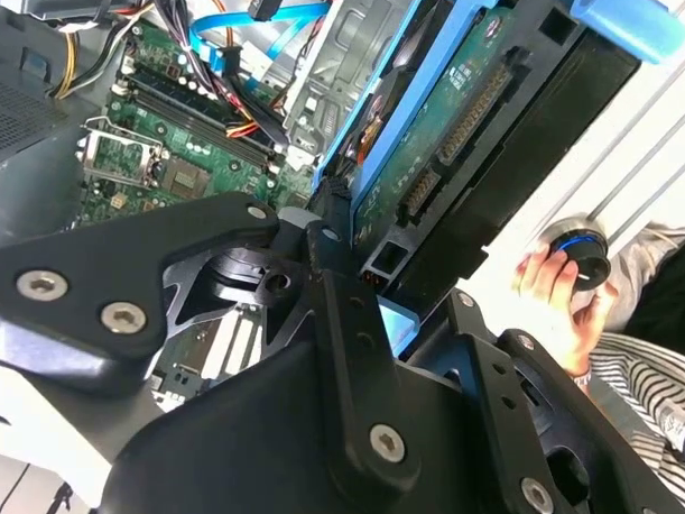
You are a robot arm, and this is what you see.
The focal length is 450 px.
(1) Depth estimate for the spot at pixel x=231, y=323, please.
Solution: 20.4 in
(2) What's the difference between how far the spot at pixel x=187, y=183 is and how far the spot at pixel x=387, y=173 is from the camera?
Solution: 12.2 in
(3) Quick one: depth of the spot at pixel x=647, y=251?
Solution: 28.3 in
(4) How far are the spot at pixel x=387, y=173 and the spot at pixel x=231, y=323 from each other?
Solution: 16.6 in
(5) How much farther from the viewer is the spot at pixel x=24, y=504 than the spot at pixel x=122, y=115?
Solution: 32.5 in
